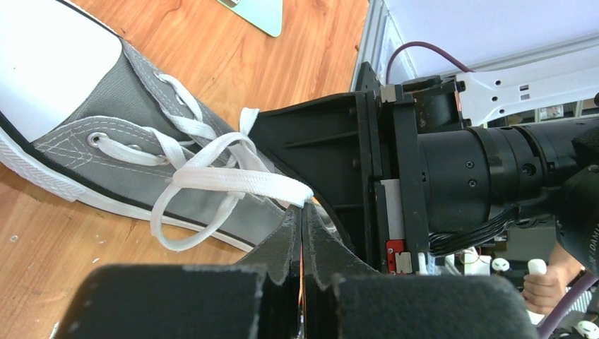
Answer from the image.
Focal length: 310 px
Prompt: Can you tell how far the grey canvas shoe at (106, 135) is from the camera? Answer in a sentence.
Response: The photo places the grey canvas shoe at (106, 135) at a depth of 14.9 centimetres.

Prompt: Can you tell how far the spot at pixel (498, 73) is from the camera? Answer in a sentence.
Response: The photo places the spot at pixel (498, 73) at a depth of 36.6 centimetres.

Prompt: Can you tell how far the spot at pixel (173, 122) is from the camera? Answer in a sentence.
Response: The photo places the spot at pixel (173, 122) at a depth of 17.3 centimetres.

Prompt: Can you tell how far the spot at pixel (294, 58) is from the camera? Answer in a sentence.
Response: The photo places the spot at pixel (294, 58) at a depth of 36.0 centimetres.

